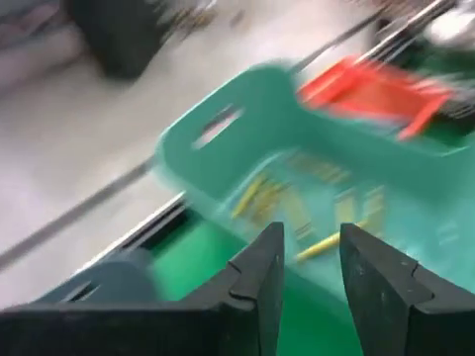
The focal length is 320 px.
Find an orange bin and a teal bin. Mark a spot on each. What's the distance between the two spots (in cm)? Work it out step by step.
Orange bin: at (370, 89), depth ≈ 44.4 cm
Teal bin: at (464, 192), depth ≈ 29.4 cm
Gap across the image ≈ 14.5 cm
Depth gap = 44.4 - 29.4 = 15.0 cm
Straight-line distance = √(gap across the image² + depth gap²) = √(14.5² + 15.0²) = 20.9 cm
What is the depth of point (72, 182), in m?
1.620
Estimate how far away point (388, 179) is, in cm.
35.3
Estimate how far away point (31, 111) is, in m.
2.064
